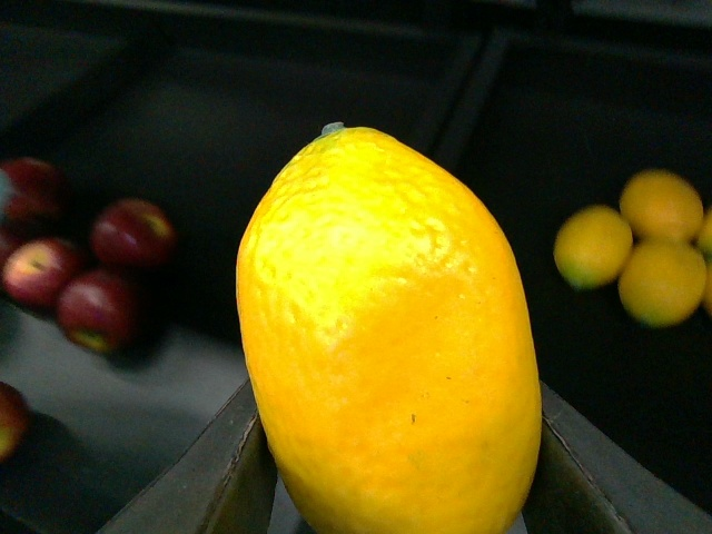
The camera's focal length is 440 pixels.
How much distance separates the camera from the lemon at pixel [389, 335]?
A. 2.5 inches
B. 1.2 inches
A
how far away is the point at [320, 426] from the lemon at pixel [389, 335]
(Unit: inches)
0.7 inches
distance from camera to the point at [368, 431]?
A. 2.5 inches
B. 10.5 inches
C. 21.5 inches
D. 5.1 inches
A
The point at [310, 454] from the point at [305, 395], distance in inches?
0.4 inches
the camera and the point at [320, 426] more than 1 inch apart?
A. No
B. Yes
B
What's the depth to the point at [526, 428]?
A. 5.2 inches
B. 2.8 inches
B
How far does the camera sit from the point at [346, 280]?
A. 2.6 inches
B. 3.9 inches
A
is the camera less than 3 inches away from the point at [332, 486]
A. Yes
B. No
A
